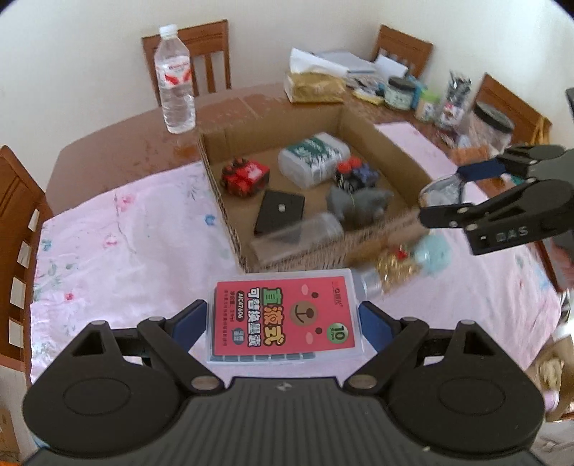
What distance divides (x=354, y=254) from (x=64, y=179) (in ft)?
1.824

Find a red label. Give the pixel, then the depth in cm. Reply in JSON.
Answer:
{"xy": [285, 317], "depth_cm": 14.0}

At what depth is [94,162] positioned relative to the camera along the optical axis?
1.396ft

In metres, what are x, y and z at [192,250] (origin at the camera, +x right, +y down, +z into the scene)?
(-0.109, 0.012, 0.308)

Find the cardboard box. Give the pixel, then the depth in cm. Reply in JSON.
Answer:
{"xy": [383, 141], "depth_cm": 35.2}

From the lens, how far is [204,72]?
1.018 meters

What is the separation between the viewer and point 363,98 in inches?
23.51

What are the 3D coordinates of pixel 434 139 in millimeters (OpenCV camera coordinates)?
(343, -232, 507)

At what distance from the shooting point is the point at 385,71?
46.06 inches

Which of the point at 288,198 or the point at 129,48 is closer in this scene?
the point at 288,198

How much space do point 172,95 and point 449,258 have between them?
51.9 cm

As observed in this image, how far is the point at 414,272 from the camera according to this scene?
28.2 cm

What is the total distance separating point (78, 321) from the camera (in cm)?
23.9

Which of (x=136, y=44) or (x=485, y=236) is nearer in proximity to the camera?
(x=485, y=236)

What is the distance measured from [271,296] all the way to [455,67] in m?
1.409

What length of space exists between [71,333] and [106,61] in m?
1.176

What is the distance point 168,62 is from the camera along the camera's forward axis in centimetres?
35.6

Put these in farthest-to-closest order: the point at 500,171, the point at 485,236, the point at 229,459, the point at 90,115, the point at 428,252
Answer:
the point at 90,115 → the point at 428,252 → the point at 500,171 → the point at 485,236 → the point at 229,459

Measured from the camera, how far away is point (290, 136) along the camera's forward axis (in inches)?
16.36

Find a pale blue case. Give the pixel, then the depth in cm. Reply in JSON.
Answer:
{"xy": [432, 253], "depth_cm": 29.3}
